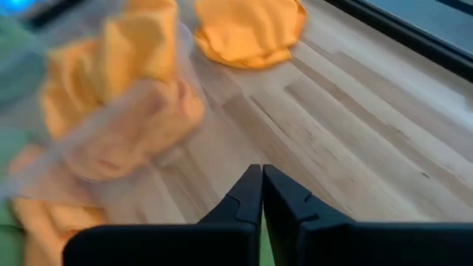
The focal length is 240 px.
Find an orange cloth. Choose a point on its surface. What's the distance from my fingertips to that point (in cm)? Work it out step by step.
Where the fingertips would meet: pixel (264, 173), depth: about 10.9 cm
Orange cloth: pixel (247, 33), depth: about 40.6 cm
Ahead = object depth - fingertip depth = 40.6 - 10.9 = 29.7 cm
Right of the fingertips: about 0.0 cm
Down from the fingertips: about -18.7 cm
Total distance = sqrt(ahead^2 + right^2 + down^2) = sqrt(29.7^2 + 0.0^2 + (-18.7)^2) = 35.1 cm
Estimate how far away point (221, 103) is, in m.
0.382
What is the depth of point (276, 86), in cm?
37.6
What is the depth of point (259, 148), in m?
0.336
